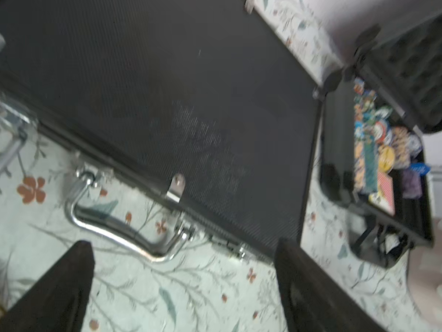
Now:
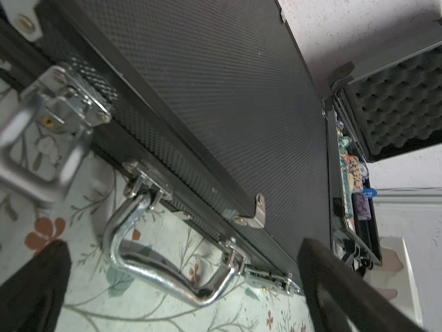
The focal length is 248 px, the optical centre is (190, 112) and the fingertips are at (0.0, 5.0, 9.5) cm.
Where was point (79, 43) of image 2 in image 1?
[1, 85]
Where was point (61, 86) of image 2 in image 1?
out of view
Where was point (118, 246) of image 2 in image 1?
[72, 211]
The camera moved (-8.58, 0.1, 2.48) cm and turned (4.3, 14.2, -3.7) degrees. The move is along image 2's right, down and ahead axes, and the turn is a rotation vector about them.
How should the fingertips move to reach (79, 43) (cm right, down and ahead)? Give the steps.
Match in image 1: (1, 85)
Lens distortion: small
Without the rotation = (1, 85) rotated by (-4.3, -14.2, 3.7) degrees = (-117, 81)
Shift in x = -117 − 79 = -196 px
Pixels from centre = -117 − 190 = -307 px
Depth = (focal length × move right − pixels from centre × move ahead) / shift = (248 × (-8.58) − (-307) × 2.48) / (-196) = (-2127.84 − (-761.36)) / (-196) = -1366.48 / (-196) = 7.0 cm
Right of the camera = (x − centre x) × depth / focal length = (79 − 190) × 7.0 / 248 = -3.1 cm
Down from the camera = (y − centre y) × depth / focal length = (43 − 112) × 7.0 / 248 = -1.9 cm
Offset = (right, down, depth) − fingertips = (-3.1, -1.9, 7.0) − (0.0, 5.0, 9.5) = (-3.1, -6.9, -2.5) cm
Would closing now pinch that exact spot? no
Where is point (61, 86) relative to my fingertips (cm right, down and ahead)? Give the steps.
Match in image 1: out of view, so can't triangulate
Depth ≈ 8.5 cm
Right of the camera = (x − centre x) × depth / focal length = (61 − 190) × 8.5 / 248 = -4.4 cm
Down from the camera = (y − centre y) × depth / focal length = (86 − 112) × 8.5 / 248 = -0.9 cm
Offset = (right, down, depth) − fingertips = (-4.4, -0.9, 8.5) − (0.0, 5.0, 9.5) = (-4.4, -5.9, -1.0) cm
Would closing now pinch that exact spot? no
